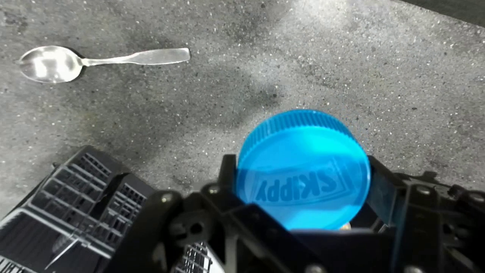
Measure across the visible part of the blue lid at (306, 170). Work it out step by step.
Real size ≈ 7.0 cm
Endpoints: (248, 134), (362, 205)
Size in the image = √((362 - 248)² + (205 - 134)²) = 134 px
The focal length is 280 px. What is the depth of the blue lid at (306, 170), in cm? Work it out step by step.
Distance = focal length · real size / size in the image = 280 · 7.0 / 134 = 14.6 cm
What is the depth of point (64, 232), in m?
0.256
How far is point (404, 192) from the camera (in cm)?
12.6
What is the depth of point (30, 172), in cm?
36.4
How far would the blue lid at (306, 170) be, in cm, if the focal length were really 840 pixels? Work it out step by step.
Distance = focal length · real size / size in the image = 840 · 7.0 / 134 = 43.9 cm
